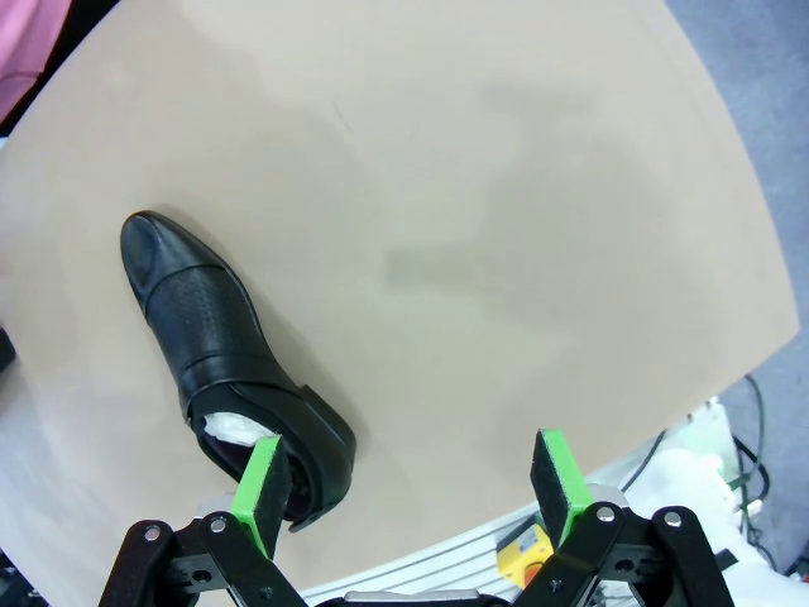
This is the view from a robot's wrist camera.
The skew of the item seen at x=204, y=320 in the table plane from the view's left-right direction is 54 deg.
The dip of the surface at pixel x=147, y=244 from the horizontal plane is 11 deg.
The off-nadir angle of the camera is 14 deg.
